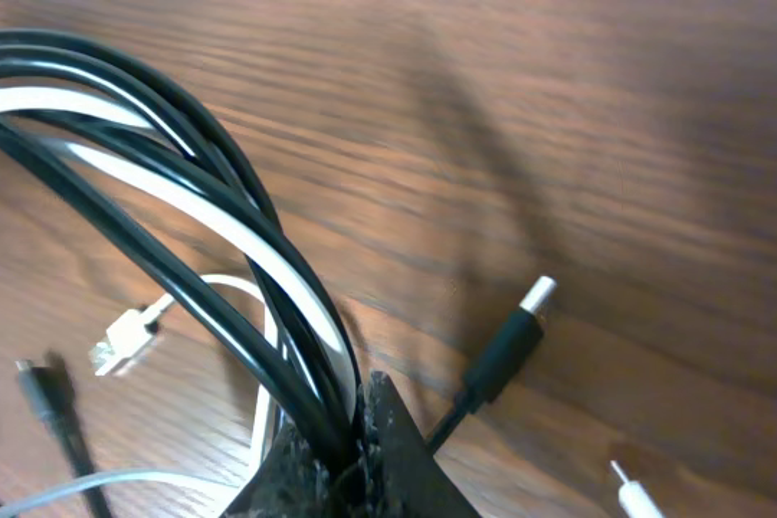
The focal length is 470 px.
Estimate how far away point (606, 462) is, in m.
0.13
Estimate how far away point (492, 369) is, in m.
0.14
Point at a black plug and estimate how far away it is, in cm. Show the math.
Pixel: (495, 367)
Endpoints: (481, 357), (510, 380)
Apparent size = sqrt((510 - 481)^2 + (380 - 357)^2) = 37 px
True size: about 1.1 cm
Depth = focal length * true size / apparent size = 470 * 1.1 / 37 = 14.0 cm
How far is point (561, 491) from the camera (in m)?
0.13
